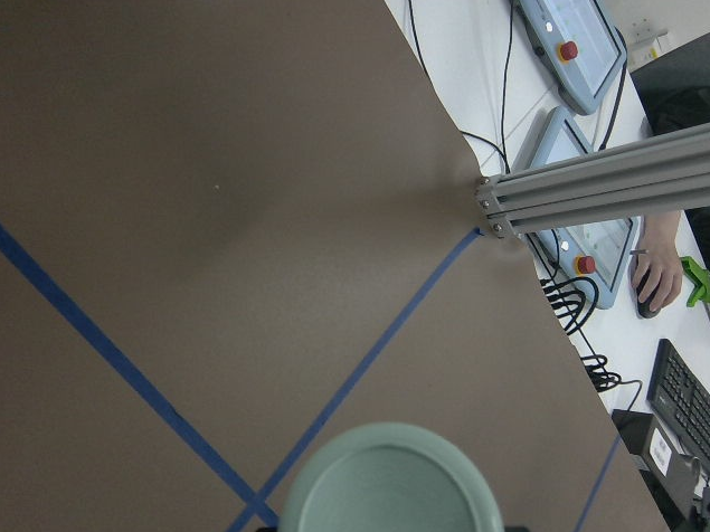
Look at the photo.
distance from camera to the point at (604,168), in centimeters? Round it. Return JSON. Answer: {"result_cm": 46}
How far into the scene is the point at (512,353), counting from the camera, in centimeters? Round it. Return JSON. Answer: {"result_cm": 59}
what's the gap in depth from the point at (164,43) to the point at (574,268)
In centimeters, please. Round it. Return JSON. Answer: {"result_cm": 44}
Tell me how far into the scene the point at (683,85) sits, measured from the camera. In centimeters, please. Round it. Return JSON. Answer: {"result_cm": 121}
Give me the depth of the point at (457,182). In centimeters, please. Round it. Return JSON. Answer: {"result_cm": 55}
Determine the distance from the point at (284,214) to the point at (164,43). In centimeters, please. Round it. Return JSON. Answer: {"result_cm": 15}
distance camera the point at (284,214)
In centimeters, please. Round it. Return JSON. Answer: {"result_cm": 42}
